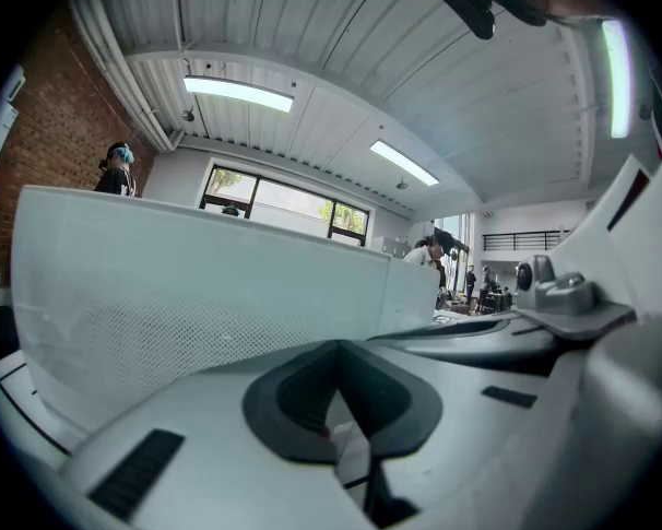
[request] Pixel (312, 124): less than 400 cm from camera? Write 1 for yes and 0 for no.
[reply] 1
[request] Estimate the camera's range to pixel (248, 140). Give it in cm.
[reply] Pixel (248, 140) sits about 219.8 cm away.
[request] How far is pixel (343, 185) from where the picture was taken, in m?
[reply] 3.184 m or so.
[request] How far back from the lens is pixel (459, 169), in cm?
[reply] Maybe 188.7 cm.
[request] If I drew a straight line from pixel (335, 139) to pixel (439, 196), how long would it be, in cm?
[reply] The distance is about 247.0 cm.
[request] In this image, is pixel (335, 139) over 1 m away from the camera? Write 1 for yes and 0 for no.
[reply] 1
